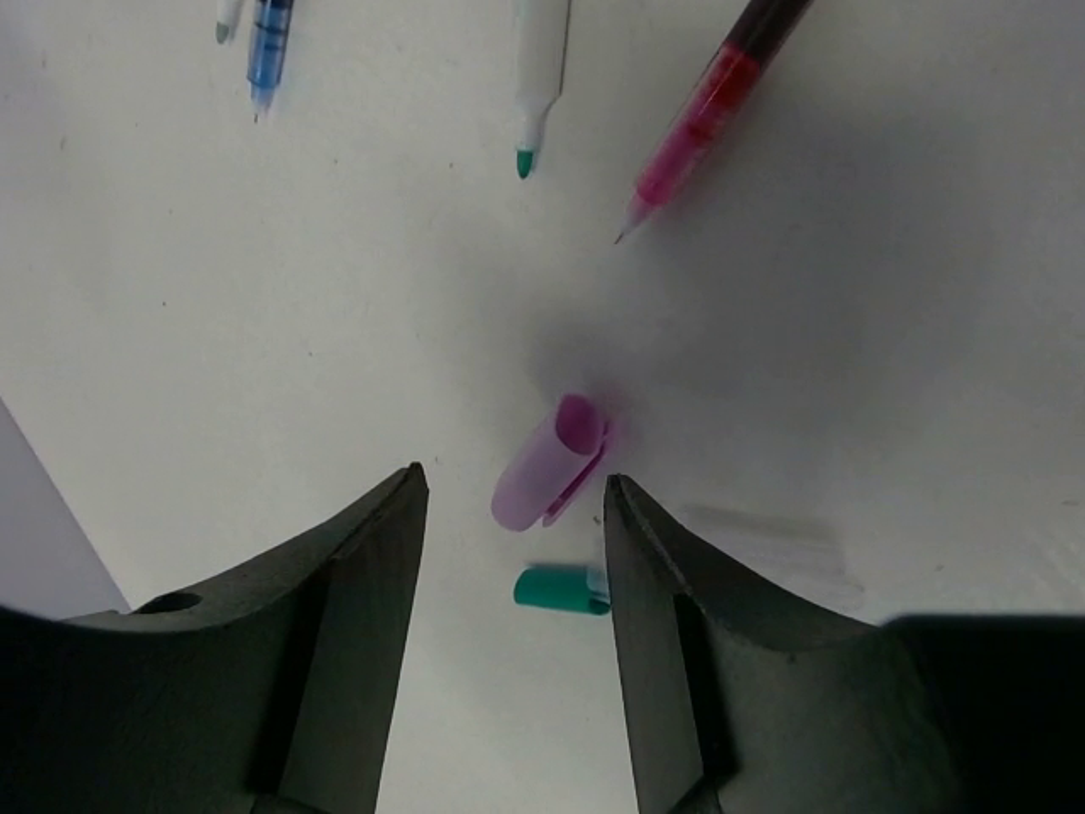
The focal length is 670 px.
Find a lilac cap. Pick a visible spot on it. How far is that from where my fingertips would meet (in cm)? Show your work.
Where the fingertips would meet: pixel (513, 490), depth ≈ 14.9 cm
Lilac cap: pixel (551, 467), depth ≈ 17.5 cm
Forward = object depth - fingertip depth = 17.5 - 14.9 = 2.6 cm
Right of the fingertips ≈ 0.9 cm
Down from the fingertips ≈ -0.3 cm
Distance = √(forward² + right² + down²) = √(2.6² + 0.9² + (-0.3)²) = 2.8 cm
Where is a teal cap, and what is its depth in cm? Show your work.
Pixel: (545, 585)
Edge pixels: (560, 608), (566, 565)
Span in the image = √((566 - 560)² + (608 - 565)²) = 43 px
Actual span ≈ 1.3 cm
Distance = focal length × actual span / span in the image = 670 × 1.3 / 43 = 20.3 cm
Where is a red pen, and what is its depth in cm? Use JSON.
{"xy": [770, 29], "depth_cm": 12.6}
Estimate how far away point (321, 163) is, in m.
0.219
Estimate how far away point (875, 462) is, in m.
0.144
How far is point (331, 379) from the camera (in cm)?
25.1
